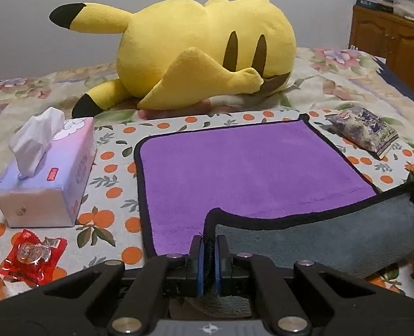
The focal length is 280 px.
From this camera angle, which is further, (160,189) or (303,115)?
(303,115)

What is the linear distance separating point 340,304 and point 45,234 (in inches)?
11.45

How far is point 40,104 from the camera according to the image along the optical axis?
0.589 metres

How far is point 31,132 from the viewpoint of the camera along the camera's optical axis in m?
0.232

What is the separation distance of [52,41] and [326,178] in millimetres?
1583

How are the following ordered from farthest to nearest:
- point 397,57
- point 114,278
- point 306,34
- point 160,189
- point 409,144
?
point 306,34, point 397,57, point 409,144, point 160,189, point 114,278

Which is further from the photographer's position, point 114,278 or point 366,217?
point 366,217

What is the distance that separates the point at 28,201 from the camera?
245 mm

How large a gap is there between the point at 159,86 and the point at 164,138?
0.114 metres

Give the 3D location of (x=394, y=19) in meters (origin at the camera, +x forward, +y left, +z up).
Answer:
(1.194, -1.085, 0.879)

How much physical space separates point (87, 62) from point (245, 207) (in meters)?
1.496

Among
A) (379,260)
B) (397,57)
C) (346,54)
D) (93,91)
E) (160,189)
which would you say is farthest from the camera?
(397,57)

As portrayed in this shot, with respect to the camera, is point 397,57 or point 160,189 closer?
point 160,189

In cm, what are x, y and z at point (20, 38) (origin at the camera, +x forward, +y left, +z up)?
(122.1, 106.6, 75.1)

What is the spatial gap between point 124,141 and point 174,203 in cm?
16.7

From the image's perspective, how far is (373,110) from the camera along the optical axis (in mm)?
578

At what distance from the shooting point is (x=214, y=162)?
0.366m

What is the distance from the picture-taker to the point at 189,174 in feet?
1.137

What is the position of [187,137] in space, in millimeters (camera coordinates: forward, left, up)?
(421, 30, 46)

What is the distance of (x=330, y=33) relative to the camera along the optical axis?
63.39 inches

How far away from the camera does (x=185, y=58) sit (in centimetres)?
42.7

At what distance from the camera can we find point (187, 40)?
48.4 centimetres

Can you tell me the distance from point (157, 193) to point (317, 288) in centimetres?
25.8
